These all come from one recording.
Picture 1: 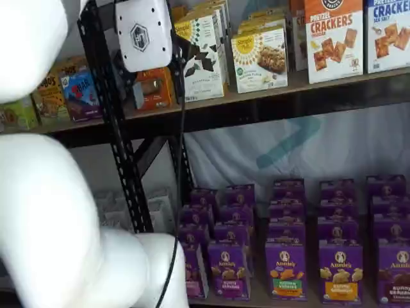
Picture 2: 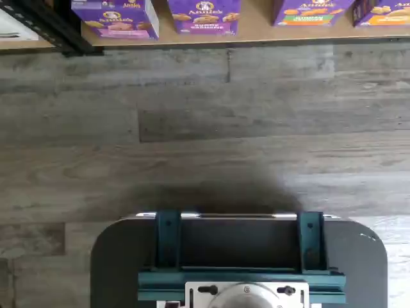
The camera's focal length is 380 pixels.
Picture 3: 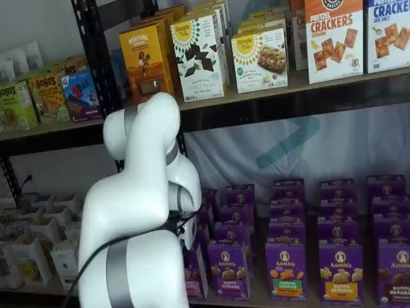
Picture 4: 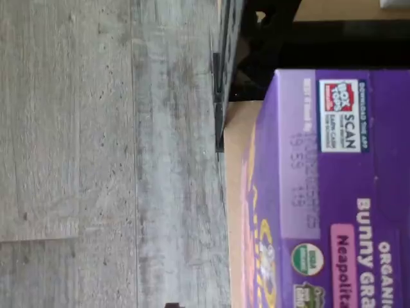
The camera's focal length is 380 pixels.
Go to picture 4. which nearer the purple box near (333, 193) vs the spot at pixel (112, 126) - The purple box near (333, 193)
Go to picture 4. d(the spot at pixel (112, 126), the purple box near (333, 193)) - 32.1 centimetres
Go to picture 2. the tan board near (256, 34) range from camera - 91.8 centimetres
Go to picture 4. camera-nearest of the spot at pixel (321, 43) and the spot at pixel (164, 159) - The spot at pixel (321, 43)
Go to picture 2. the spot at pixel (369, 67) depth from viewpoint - 98.2 centimetres
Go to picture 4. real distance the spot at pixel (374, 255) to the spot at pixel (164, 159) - 30.1 centimetres
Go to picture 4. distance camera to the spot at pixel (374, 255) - 12.3 centimetres
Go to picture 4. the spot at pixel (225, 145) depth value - 33.6 centimetres
